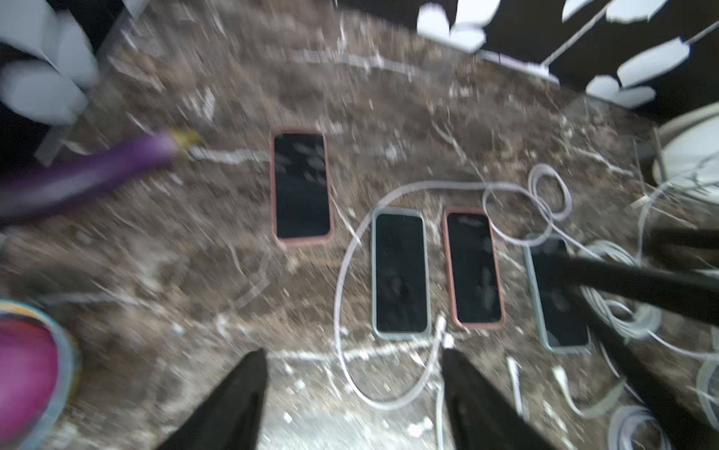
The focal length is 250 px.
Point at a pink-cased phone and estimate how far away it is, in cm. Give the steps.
Pixel: (318, 239)
Opposite edges: (298, 127), (304, 245)
Apparent size = √((304 − 298)² + (245 − 127)²) = 118 px
Real size ≈ 15.9 cm
Distance = focal length × real size / apparent size = 250 × 15.9 / 118 = 33.7 cm
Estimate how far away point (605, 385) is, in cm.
35.0
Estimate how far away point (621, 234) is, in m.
0.43
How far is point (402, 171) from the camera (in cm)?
37.8
